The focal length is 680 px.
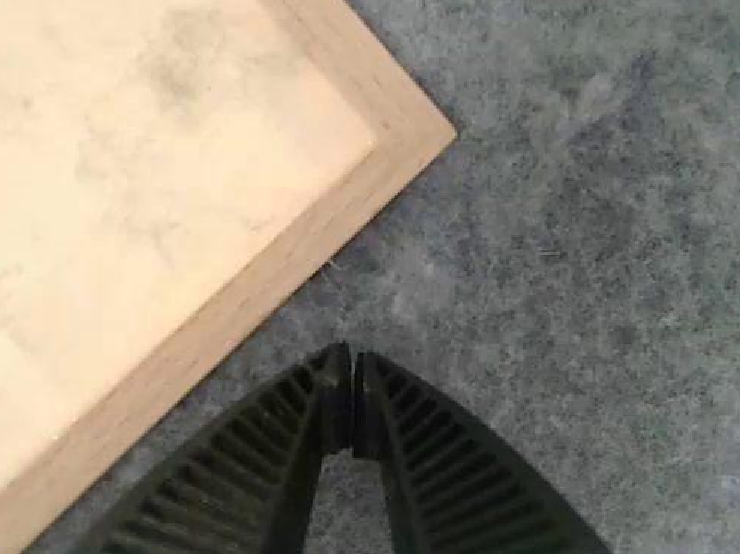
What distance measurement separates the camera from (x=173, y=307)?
0.422 feet

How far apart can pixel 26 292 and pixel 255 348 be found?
0.042 metres

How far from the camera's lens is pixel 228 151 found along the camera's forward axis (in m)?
0.130

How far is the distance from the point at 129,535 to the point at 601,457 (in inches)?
3.87

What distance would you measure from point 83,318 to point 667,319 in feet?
0.391

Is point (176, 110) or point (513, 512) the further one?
point (176, 110)

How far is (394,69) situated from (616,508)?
0.103 m

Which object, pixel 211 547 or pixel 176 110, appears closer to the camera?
pixel 211 547

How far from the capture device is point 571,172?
0.470 ft

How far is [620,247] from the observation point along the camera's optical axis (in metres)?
0.146

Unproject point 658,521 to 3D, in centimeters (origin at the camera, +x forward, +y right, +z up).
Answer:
(14.8, 6.2, -5.3)

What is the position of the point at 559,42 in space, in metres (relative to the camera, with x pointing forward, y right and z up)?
(0.143, 0.040, 0.050)

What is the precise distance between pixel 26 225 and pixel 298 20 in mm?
63

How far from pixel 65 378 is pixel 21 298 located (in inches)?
0.64

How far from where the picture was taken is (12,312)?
0.409 ft

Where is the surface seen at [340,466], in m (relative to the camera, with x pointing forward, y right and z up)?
(0.136, -0.006, -0.037)

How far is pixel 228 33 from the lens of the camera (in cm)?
12.9

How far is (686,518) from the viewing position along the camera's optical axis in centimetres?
14.9

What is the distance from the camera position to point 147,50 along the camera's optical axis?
0.415ft

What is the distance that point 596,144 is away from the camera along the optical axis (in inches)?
5.69

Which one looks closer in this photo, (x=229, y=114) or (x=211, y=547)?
(x=211, y=547)
